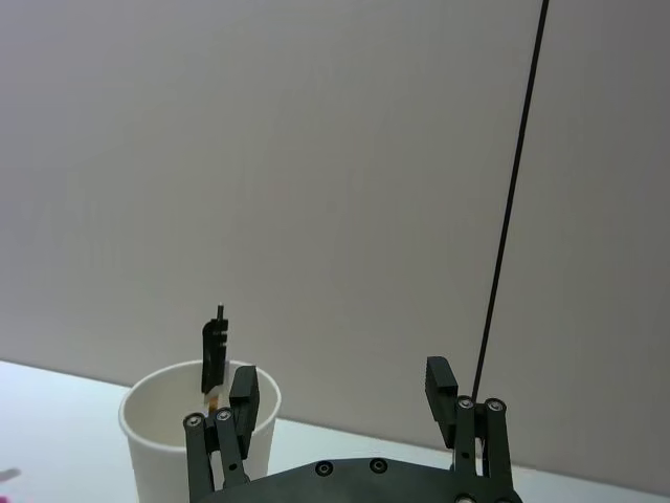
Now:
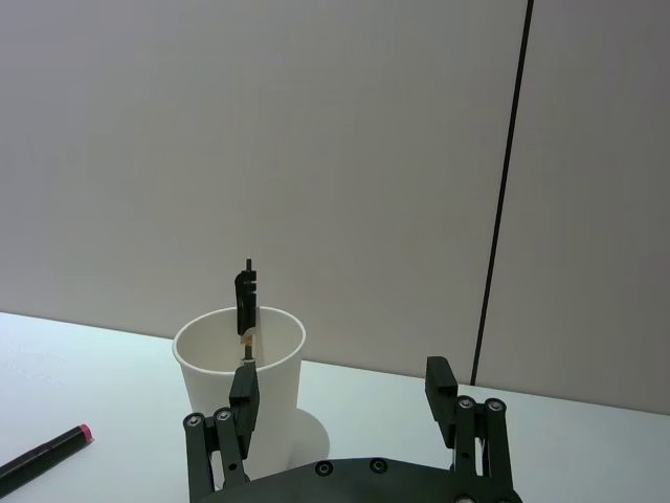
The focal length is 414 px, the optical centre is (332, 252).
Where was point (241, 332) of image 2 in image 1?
[205, 390]
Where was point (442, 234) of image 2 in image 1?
[436, 284]
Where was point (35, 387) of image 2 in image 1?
out of view
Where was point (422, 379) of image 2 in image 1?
[410, 448]
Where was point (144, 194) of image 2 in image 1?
[109, 227]
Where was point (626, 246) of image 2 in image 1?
[636, 306]
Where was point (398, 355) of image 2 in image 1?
[383, 419]
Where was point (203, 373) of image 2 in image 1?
[151, 449]
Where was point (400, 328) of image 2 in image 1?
[387, 388]
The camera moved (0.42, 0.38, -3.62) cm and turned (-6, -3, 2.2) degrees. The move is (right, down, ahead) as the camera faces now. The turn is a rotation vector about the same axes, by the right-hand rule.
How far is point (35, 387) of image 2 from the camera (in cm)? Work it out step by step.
Same point in image 1: out of view, so can't triangulate
Estimated depth ≈ 40.1 cm
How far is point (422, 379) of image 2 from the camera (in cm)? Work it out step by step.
Same point in image 1: (410, 448)
Lens distortion: small
Without the rotation = (410, 448) rotated by (6, 3, -2.2) degrees = (435, 396)
Shift in y = 396 - 379 = 17 px
Pixels from centre = 396 - 252 = 144 px
Depth = (focal length × move down - pixels from centre × move ahead) / shift = (414 × 0.38 - 144 × (-3.62)) / 17 = (157.32 - (-521.28)) / 17 = 678.6 / 17 = 39.9 cm
